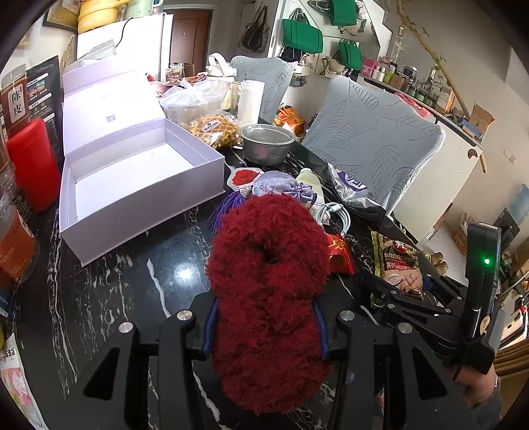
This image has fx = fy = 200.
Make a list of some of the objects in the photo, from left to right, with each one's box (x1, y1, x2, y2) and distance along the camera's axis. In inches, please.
white gift box: [59, 56, 224, 266]; 11.5 in
gray chair: [231, 56, 294, 123]; 23.5 in
metal bowl: [240, 124, 295, 166]; 11.9 in
purple sachet: [252, 171, 315, 204]; 9.8 in
white plastic bottle: [296, 168, 325, 216]; 11.9 in
gray chair: [303, 76, 445, 213]; 20.1 in
white coiled cable: [315, 202, 351, 238]; 10.7 in
red snack packet: [326, 234, 355, 275]; 8.1 in
silver snack bag: [328, 163, 380, 208]; 11.0 in

